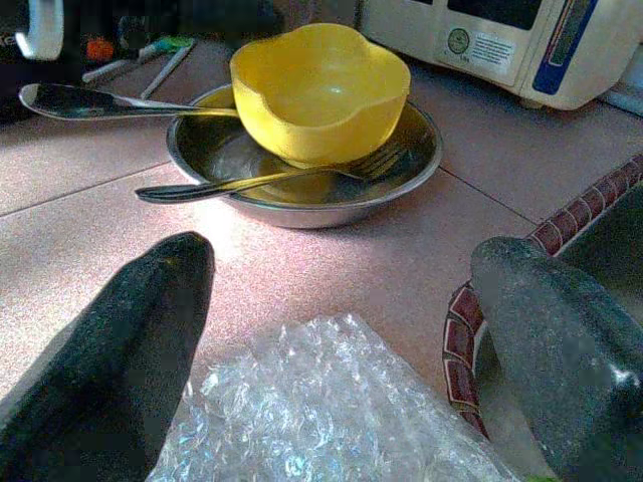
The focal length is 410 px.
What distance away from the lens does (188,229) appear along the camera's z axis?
0.222m

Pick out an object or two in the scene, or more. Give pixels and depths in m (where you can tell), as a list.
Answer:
- fork [241, 185]: 0.201 m
- spoon [90, 99]
- shallow stainless steel dish [403, 182]

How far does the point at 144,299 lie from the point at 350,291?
0.444 feet

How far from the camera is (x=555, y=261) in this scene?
0.250ft

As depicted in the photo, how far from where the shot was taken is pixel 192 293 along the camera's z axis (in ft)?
0.272

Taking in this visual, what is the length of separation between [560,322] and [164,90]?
0.357 meters

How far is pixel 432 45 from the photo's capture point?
0.339 metres

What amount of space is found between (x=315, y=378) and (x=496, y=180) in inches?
7.97

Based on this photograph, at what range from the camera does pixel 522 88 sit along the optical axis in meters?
0.300

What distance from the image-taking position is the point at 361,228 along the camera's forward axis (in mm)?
227

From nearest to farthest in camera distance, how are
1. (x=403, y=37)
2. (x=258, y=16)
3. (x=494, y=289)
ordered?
(x=494, y=289), (x=258, y=16), (x=403, y=37)

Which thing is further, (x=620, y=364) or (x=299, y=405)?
(x=299, y=405)

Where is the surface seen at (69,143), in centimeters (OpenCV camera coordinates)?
(-17.6, -6.7, 28.6)

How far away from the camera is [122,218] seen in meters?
0.227

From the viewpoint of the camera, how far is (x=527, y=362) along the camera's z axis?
76 mm

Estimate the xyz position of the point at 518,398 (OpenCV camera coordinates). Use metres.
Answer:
(0.040, 0.032, 0.079)

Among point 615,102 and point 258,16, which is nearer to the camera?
point 258,16
